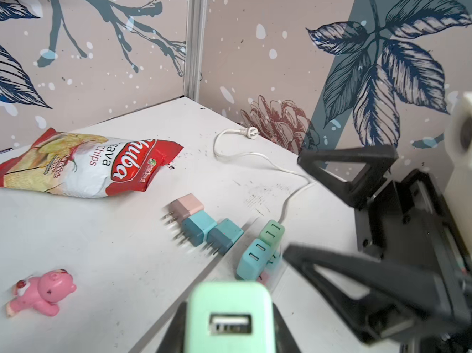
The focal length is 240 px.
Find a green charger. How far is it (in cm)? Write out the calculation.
Position in the image: (229, 348)
Opposite edges: (184, 338), (274, 338)
Apparent size = 274 - 184 = 90 px
Physical size ~ 2.6 cm
Distance = focal length * physical size / apparent size = 240 * 2.6 / 90 = 6.9 cm
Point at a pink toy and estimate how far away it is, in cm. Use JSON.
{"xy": [39, 292], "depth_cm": 27.1}
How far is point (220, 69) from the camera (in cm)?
75.6
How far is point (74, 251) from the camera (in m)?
0.340
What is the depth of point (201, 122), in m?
0.694
